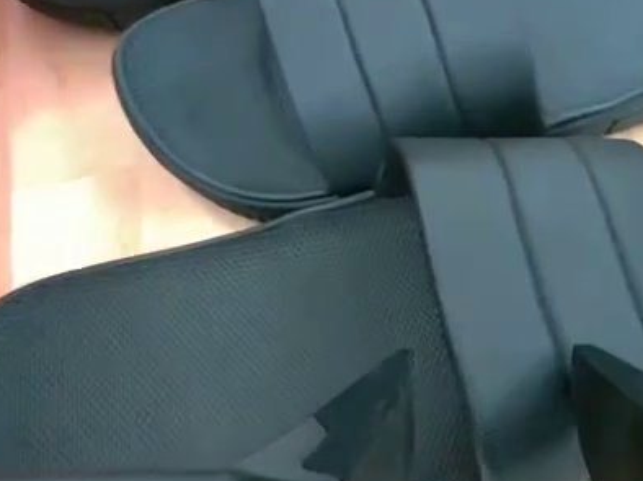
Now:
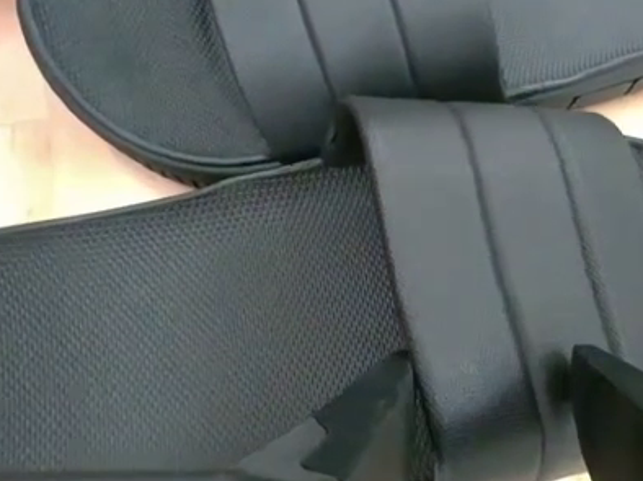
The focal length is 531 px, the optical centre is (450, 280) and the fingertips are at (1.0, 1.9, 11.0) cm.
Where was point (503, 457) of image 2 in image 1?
[547, 467]
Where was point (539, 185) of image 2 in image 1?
[575, 209]
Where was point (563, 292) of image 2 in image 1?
[608, 315]
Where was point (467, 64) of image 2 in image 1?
[509, 98]
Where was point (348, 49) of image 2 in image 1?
[399, 94]
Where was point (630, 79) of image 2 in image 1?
out of view
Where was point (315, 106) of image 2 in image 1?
[369, 145]
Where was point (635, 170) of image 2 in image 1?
out of view
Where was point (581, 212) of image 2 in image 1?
[621, 239]
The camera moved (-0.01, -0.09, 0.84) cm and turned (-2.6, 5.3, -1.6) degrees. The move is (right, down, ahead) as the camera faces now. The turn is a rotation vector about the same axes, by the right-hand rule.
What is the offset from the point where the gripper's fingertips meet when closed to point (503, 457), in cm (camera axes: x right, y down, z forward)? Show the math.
In image 1: (547, 467)
Lens distortion: small
With the camera's turn undone = (547, 467) rotated by (2.6, -5.3, 1.6) degrees = (491, 440)
Parallax in y = 440 - 457 = -17 px
Pixels from centre = 440 - 280 = 160 px
Depth = (focal length × move down - pixels from centre × move ahead) / parallax = (531 × (-0.09) - 160 × 0.84) / (-17) = (-47.79 - 134.4) / (-17) = -182.19 / (-17) = 10.7 cm
Right of the camera = (x - centre x) × depth / focal length = (503 - 450) × 10.7 / 531 = 1.1 cm
Down from the camera = (y - centre y) × depth / focal length = (457 - 280) × 10.7 / 531 = 3.6 cm
From the fingertips = (right, down, depth) - fingertips = (1.1, 3.6, 10.7) - (1.0, 1.9, 11.0) = (0.1, 1.7, -0.3) cm
Would closing now pinch that exact spot? maybe
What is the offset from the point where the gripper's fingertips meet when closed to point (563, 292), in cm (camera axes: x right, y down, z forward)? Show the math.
In image 1: (608, 315)
Lens distortion: small
With the camera's turn undone = (608, 315) rotated by (2.6, -5.3, 1.6) degrees = (555, 294)
Parallax in x = 555 - 563 = -8 px, too small to triangulate
Depth by eye ≈ 12.2 cm
Right of the camera = (x - centre x) × depth / focal length = (563 - 450) × 12.2 / 531 = 2.6 cm
Down from the camera = (y - centre y) × depth / focal length = (292 - 280) × 12.2 / 531 = 0.3 cm
From the fingertips = (right, down, depth) - fingertips = (2.6, 0.3, 12.2) - (1.0, 1.9, 11.0) = (1.6, -1.6, 1.2) cm
Would closing now pinch that exact spot? no
